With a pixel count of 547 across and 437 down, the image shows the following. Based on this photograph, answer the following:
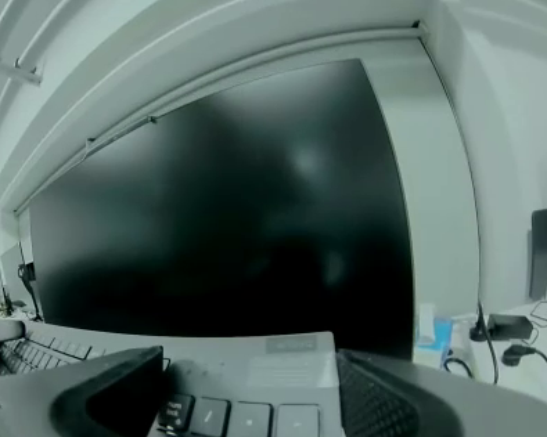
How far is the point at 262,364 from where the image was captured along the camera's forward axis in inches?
3.09

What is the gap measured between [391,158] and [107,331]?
1.168 feet

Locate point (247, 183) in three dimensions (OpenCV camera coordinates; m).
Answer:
(-0.022, -0.030, 0.175)

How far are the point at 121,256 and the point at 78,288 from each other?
0.11 m

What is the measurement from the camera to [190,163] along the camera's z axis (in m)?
0.19

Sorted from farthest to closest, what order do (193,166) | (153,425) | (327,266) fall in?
(193,166) → (327,266) → (153,425)

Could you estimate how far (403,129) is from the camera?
2.294ft

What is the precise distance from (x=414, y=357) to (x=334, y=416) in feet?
1.18

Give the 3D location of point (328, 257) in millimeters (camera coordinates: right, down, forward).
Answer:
(43, 30, 160)

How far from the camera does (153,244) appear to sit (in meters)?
0.19

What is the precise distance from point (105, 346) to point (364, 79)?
0.28 metres

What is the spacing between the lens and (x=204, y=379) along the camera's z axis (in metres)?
0.07

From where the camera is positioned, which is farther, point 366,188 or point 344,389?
point 366,188

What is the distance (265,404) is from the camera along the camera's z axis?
0.207ft

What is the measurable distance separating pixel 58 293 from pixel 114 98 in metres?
1.01

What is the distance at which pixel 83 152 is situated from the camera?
3.329ft

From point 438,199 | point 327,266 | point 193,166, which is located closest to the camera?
point 327,266

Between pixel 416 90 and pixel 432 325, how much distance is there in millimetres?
820

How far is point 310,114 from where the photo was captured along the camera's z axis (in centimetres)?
17.1

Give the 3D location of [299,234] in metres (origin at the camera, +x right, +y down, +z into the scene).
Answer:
(0.021, 0.012, 0.165)

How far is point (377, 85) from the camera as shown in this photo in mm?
720

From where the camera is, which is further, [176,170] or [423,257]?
[423,257]

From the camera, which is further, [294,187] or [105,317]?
[105,317]
